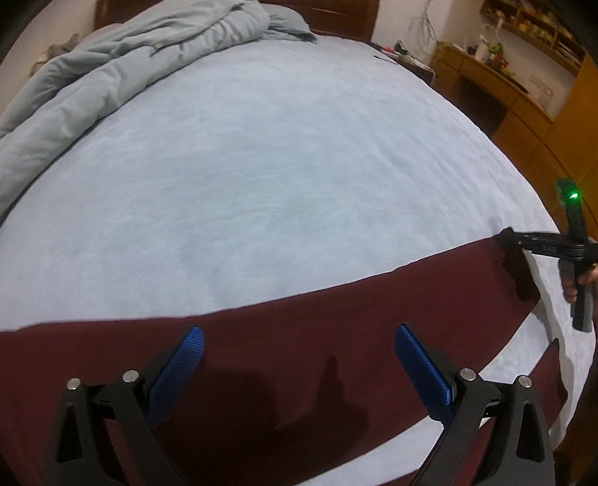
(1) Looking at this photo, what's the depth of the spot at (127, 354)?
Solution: 5.3 inches
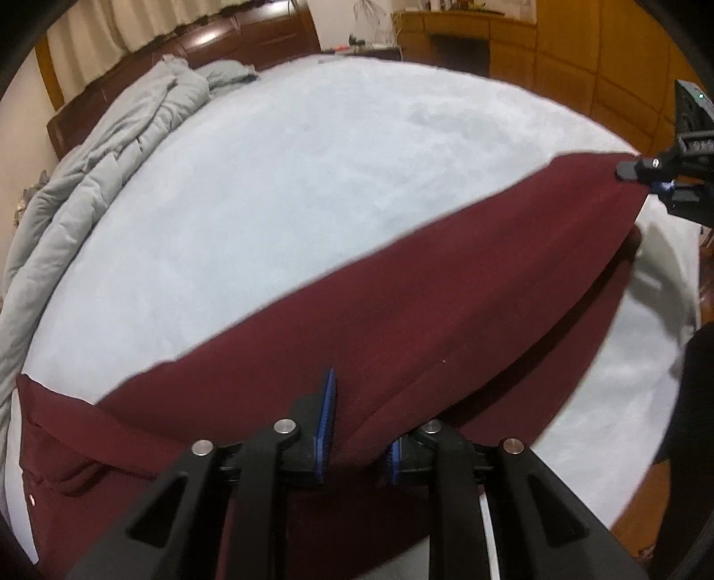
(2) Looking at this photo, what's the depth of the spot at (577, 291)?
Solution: 5.2 inches
